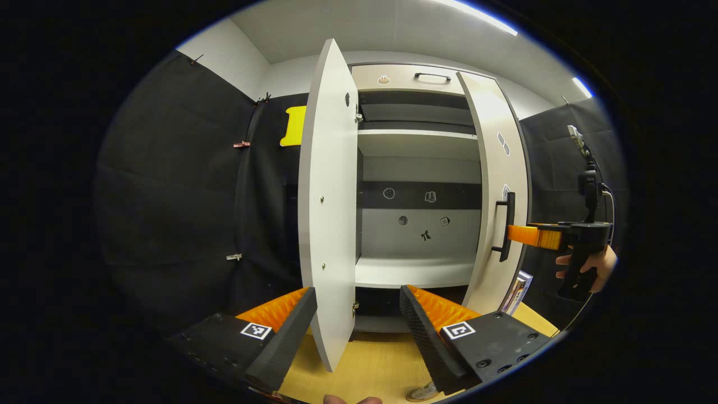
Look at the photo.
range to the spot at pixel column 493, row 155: 22.2 centimetres
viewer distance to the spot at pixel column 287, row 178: 91.1 centimetres
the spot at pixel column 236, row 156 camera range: 80.2 centimetres
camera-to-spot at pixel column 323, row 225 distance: 23.1 centimetres
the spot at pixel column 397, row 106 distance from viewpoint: 53.6 centimetres
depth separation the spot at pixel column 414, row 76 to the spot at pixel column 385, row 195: 27.1 centimetres
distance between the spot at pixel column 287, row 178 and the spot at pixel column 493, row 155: 91.9 centimetres
